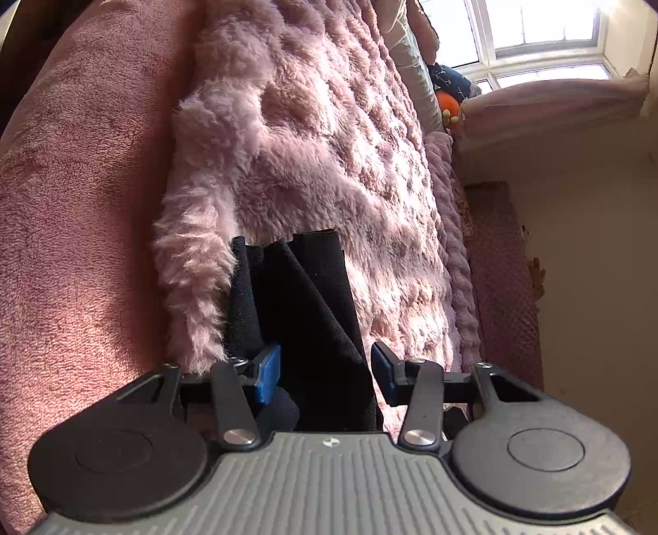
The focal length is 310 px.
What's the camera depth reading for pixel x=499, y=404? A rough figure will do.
Pixel x=499, y=404 has a depth from the camera of 7 centimeters.
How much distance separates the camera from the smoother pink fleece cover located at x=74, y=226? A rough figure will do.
Measured from the camera, the smoother pink fleece cover located at x=74, y=226 is 10 centimeters away.
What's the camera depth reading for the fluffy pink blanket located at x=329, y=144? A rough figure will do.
The fluffy pink blanket located at x=329, y=144 is at a depth of 24 centimeters.
